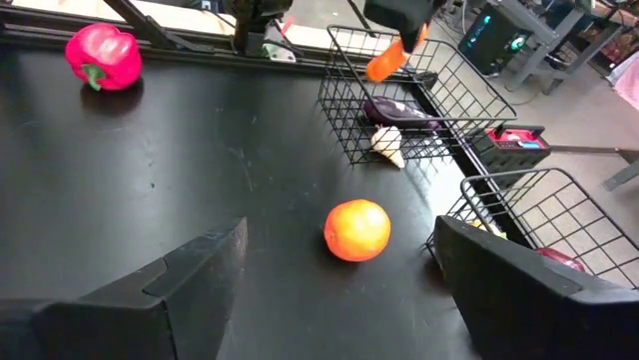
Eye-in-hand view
<question>What's the camera's distance to the spot at pixel (x=608, y=164)? Reply in plain English.</question>
<answer>Looking through the camera, the spot at pixel (x=608, y=164) is about 103.5 inches away.</answer>
<question>If you measured straight from the spot at pixel (x=608, y=164) to the orange located at (x=356, y=229) with a ruler, what would you get? Reply in plain English.</question>
<answer>The actual distance between the spot at pixel (x=608, y=164) and the orange located at (x=356, y=229) is close to 128.0 inches.</answer>
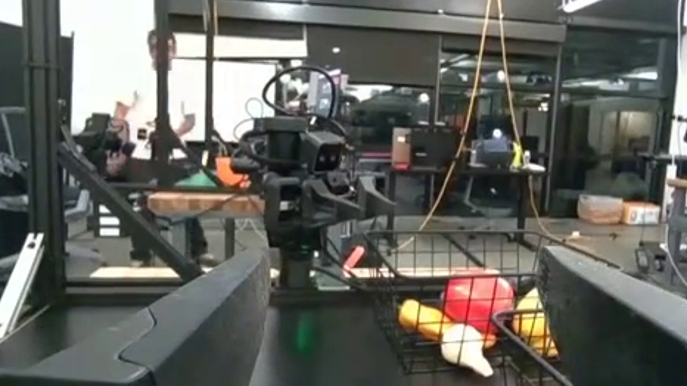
<question>What's the camera's distance to the spot at pixel (x=575, y=46)? Reply in plain English.</question>
<answer>Looking through the camera, the spot at pixel (x=575, y=46) is about 194.0 inches away.</answer>
<question>If you measured straight from the spot at pixel (x=289, y=52) to the spot at pixel (x=575, y=46) with a ruler, what would you get? Reply in plain English.</question>
<answer>The actual distance between the spot at pixel (x=289, y=52) and the spot at pixel (x=575, y=46) is close to 117.4 inches.</answer>
